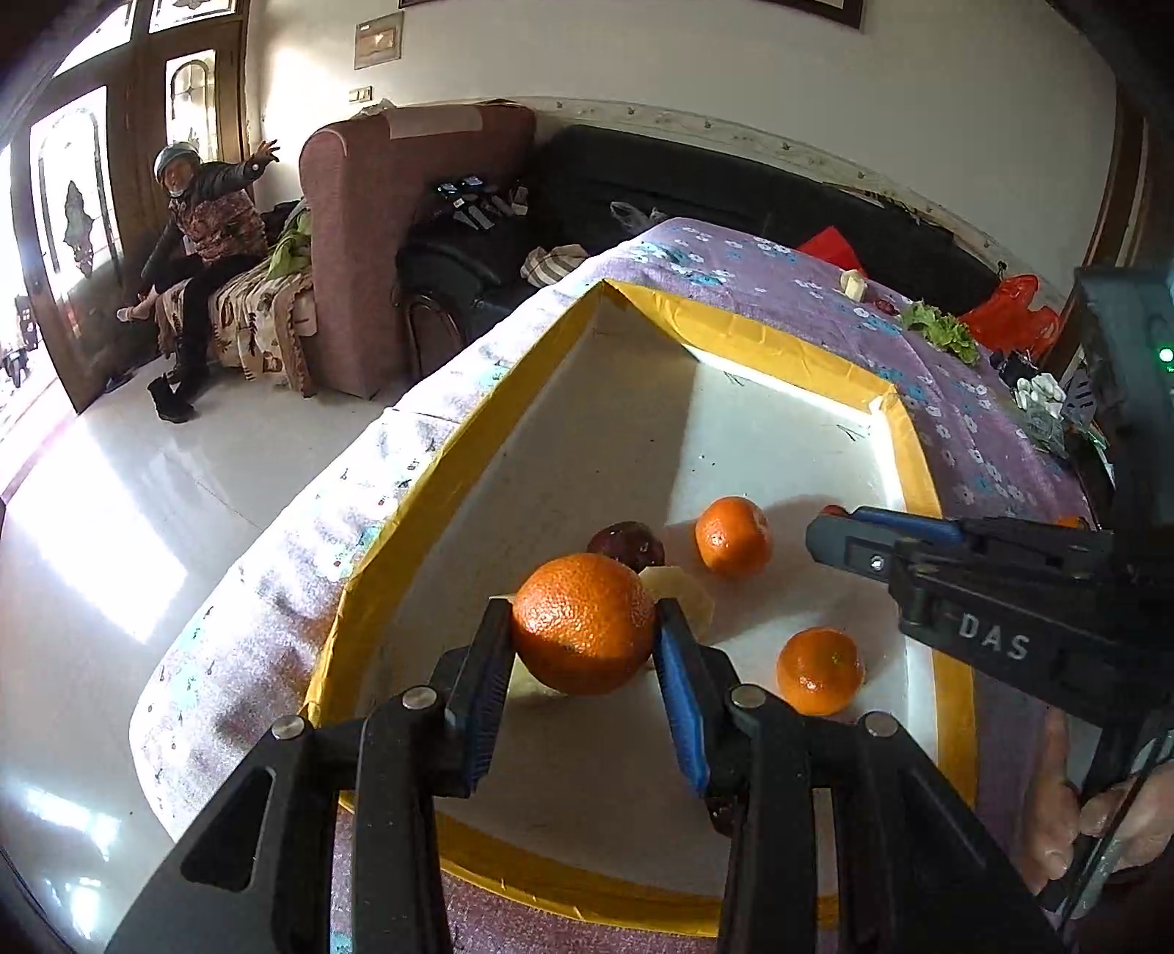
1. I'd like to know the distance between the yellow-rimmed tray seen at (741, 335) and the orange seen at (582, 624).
Roughly 25.6 centimetres.
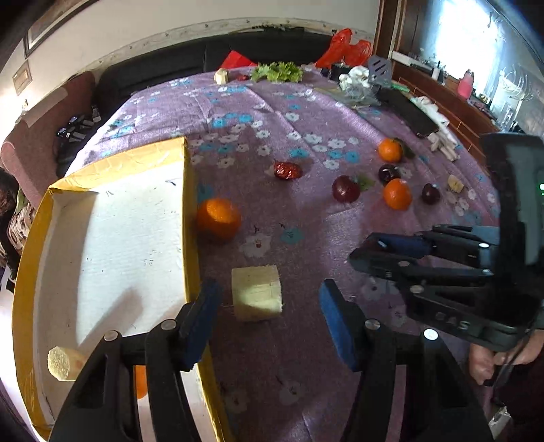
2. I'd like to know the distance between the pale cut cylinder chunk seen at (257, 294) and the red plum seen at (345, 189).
Roughly 13.4 centimetres.
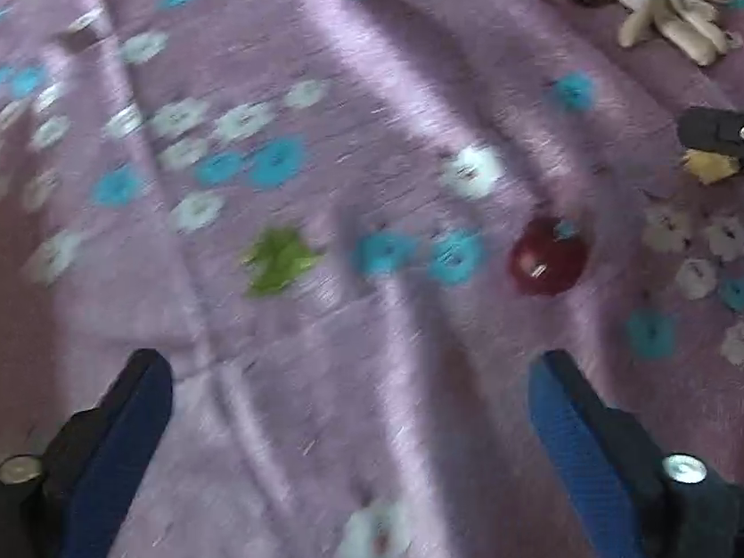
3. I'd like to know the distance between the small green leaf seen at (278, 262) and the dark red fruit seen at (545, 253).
Roughly 9.8 centimetres.
